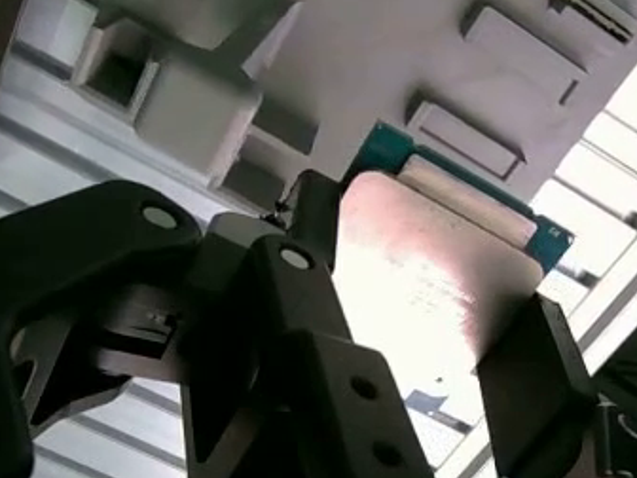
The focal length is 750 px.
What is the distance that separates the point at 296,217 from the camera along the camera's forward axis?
136 millimetres

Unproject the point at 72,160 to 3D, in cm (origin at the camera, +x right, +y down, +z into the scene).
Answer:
(-12.2, -3.8, 39.1)

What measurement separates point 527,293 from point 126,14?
10.36 inches

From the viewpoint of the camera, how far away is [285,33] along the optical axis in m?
0.34

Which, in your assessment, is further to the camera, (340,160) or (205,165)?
(340,160)

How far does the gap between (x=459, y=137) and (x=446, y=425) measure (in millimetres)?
186

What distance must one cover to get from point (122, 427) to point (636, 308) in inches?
12.25

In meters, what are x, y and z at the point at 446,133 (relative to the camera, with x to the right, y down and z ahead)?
(0.059, -0.047, 0.346)

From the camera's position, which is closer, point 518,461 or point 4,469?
point 4,469

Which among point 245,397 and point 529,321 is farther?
point 529,321

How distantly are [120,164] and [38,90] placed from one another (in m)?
0.05

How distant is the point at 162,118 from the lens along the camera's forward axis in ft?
0.73

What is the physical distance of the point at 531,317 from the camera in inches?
5.79

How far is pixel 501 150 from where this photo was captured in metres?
0.35

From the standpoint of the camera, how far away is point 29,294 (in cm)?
8.8

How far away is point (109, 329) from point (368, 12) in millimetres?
263

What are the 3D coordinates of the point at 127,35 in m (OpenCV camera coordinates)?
(-0.082, -0.088, 0.343)

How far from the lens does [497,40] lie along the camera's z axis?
32.7 centimetres

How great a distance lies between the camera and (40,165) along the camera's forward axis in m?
0.39

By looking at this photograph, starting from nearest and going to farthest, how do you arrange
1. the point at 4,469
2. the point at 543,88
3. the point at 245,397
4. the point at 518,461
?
the point at 4,469 < the point at 245,397 < the point at 518,461 < the point at 543,88

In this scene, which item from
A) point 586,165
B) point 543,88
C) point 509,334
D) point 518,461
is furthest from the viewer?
point 586,165

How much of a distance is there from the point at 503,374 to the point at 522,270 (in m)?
0.02

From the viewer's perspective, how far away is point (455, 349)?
0.507 ft
